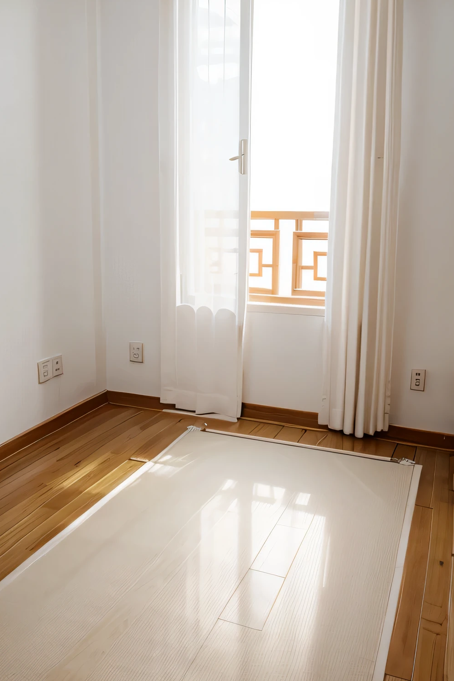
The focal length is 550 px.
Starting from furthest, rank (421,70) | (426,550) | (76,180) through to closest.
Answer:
(76,180)
(421,70)
(426,550)

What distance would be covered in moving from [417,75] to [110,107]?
1529 millimetres

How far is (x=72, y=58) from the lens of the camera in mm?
2672

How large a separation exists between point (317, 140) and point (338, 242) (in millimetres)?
534

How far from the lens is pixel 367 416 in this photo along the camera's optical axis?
2634 mm

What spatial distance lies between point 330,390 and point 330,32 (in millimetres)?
1675

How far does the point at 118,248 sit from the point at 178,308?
499mm

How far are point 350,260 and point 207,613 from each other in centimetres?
164

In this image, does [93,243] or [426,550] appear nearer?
[426,550]

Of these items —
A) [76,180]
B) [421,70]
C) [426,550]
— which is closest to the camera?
[426,550]

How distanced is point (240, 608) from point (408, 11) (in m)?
2.41

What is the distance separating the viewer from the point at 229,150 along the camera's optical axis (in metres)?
2.64

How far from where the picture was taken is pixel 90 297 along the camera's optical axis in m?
3.00

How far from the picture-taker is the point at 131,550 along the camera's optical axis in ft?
5.73

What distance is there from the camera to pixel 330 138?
2.63m

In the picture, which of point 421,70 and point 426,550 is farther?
point 421,70

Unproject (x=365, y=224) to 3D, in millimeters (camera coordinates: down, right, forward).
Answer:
(-518, 615, 2454)

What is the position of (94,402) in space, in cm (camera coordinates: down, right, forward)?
(34, -74, 306)

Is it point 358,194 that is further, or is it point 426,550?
point 358,194

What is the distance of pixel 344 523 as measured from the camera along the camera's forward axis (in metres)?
1.91

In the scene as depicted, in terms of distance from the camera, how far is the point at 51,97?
255 cm

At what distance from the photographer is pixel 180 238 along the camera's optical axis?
2802 mm

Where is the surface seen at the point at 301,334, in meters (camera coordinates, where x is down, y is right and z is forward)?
(-0.03, 0.37, 2.78)
